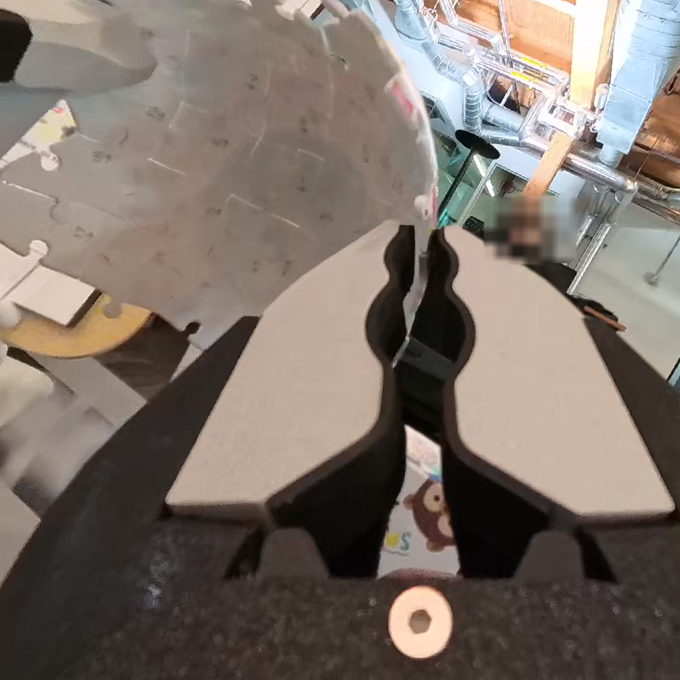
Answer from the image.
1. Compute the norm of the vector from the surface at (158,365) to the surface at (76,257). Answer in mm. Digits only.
1679
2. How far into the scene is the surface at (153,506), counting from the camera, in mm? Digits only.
71
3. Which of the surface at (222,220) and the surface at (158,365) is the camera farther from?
surface at (158,365)
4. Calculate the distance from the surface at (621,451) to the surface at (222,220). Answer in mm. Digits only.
143
